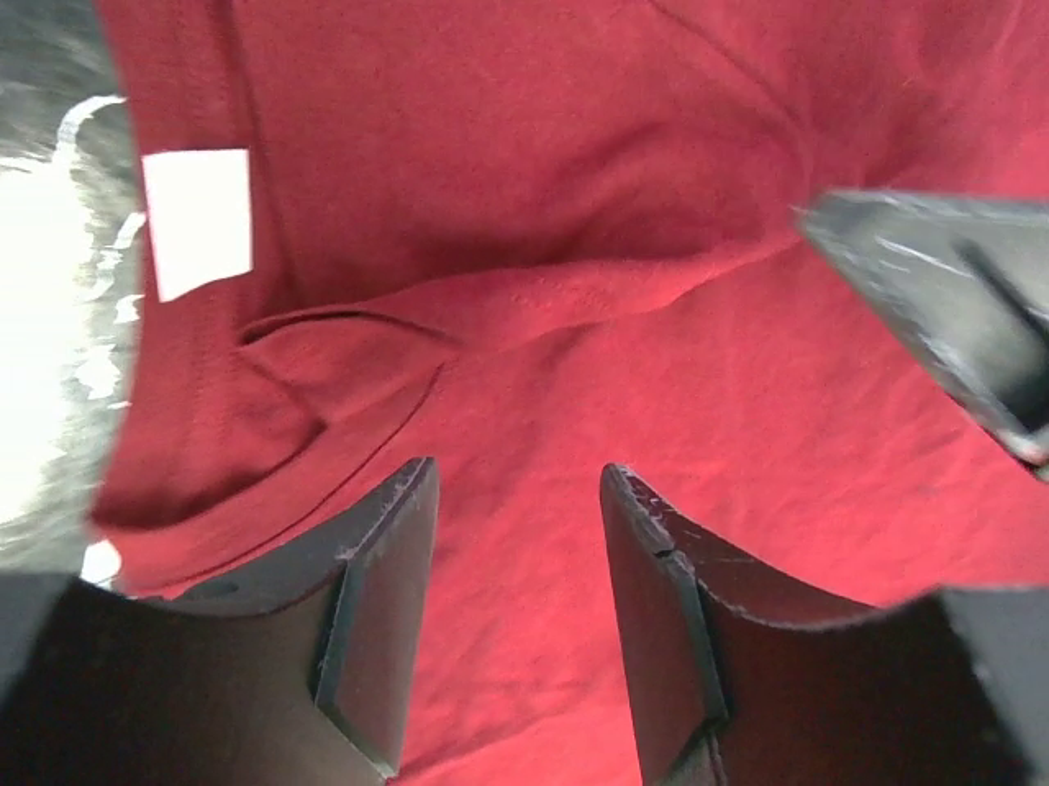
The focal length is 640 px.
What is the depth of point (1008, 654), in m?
0.032
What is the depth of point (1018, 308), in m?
0.160
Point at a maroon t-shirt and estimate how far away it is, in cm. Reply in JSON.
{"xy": [533, 271], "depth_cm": 20.2}
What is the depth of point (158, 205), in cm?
15.0
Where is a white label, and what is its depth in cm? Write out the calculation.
Location: (199, 189)
Edge pixels: (195, 151), (204, 284)
Size in the image = sqrt((204 - 195)**2 + (284 - 151)**2) = 133 px
Physical size ~ 3.3 cm
Distance from the camera = focal length * physical size / size in the image = 640 * 3.3 / 133 = 15.9 cm
